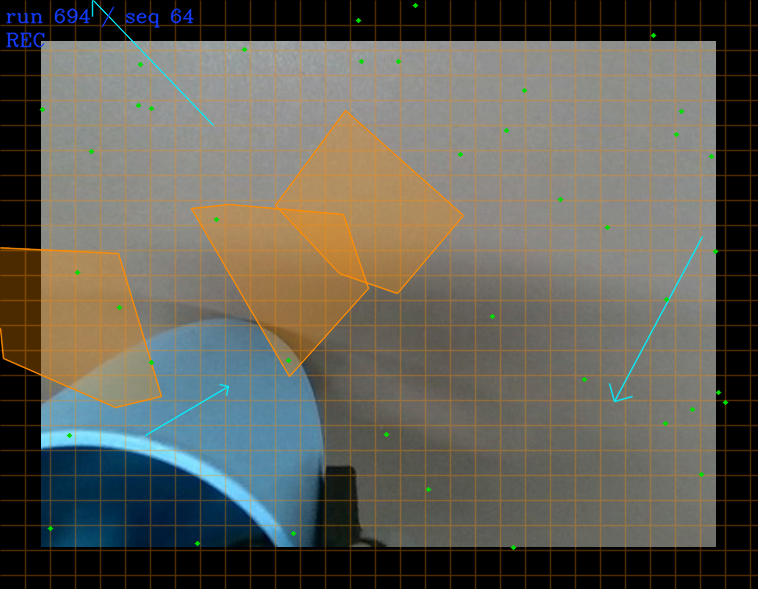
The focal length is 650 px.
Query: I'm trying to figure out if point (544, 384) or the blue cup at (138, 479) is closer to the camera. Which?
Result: The blue cup at (138, 479).
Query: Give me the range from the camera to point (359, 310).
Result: Approximately 21.8 centimetres.
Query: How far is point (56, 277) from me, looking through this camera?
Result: Approximately 21.1 centimetres.
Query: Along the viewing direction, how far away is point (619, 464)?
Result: Approximately 23.7 centimetres.
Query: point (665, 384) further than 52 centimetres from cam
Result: No.
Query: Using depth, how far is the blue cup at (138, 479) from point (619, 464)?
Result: Approximately 16.4 centimetres.
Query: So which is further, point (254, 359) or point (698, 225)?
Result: Point (698, 225).
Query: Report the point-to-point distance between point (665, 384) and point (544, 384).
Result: Approximately 4.2 centimetres.
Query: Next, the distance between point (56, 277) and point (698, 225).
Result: Approximately 21.3 centimetres.
